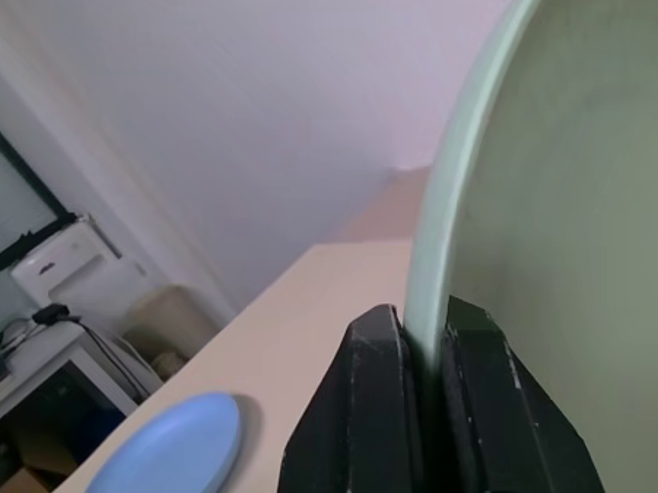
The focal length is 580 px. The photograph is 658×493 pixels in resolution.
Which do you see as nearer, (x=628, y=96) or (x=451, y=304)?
(x=451, y=304)

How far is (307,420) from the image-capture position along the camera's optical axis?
6.8 cm

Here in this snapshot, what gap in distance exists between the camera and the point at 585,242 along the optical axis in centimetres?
12.9

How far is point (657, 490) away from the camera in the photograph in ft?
0.485

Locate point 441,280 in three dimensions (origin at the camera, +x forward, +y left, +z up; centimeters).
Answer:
(7.7, -1.5, -0.5)

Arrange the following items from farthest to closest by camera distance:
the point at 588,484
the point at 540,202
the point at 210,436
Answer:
the point at 210,436 > the point at 540,202 > the point at 588,484

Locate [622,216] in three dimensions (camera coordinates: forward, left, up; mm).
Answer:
(137, -71, 7)

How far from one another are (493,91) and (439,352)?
3.6cm

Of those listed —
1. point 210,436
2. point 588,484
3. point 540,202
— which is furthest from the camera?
point 210,436

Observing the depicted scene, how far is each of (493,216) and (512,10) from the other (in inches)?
1.59

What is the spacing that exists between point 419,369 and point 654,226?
10.2 cm

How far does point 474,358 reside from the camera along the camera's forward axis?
0.231 ft

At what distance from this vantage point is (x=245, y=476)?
501 mm

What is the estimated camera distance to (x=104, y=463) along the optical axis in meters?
0.632

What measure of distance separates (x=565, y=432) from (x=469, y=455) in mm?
12

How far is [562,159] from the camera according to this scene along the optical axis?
0.124 meters

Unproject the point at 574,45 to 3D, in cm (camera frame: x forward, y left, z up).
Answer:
(11.9, -5.1, 4.2)

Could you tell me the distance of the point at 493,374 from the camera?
2.69 inches

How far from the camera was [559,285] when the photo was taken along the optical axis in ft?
0.407

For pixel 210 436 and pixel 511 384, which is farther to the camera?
pixel 210 436

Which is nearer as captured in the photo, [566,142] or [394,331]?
[394,331]

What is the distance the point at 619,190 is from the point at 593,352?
3.9 centimetres

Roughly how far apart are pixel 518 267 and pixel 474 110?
49mm
